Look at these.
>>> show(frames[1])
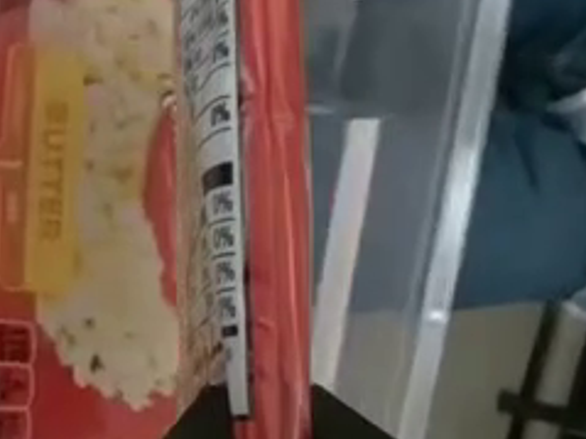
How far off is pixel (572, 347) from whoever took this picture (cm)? 148.7 centimeters.
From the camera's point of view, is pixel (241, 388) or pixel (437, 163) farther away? Pixel (437, 163).
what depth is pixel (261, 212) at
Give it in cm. 8.7 centimeters.
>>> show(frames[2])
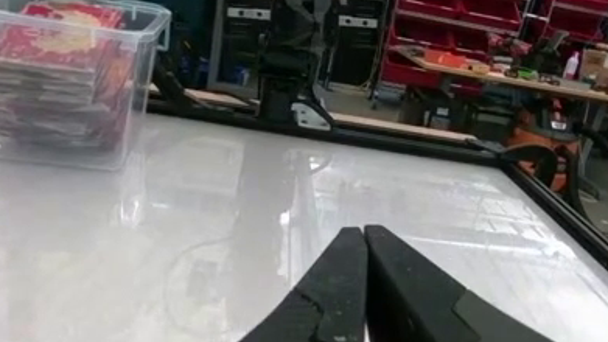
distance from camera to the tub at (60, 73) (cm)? 47.1 centimeters.
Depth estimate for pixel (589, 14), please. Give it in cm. 383.8 centimeters.
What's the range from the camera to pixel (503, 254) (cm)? 51.7 centimeters.
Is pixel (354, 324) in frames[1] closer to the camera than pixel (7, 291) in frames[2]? Yes.
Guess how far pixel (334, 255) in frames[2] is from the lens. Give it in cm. 8.8 centimeters.
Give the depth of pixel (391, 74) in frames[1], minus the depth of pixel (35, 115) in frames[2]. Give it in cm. -24.7 centimeters.
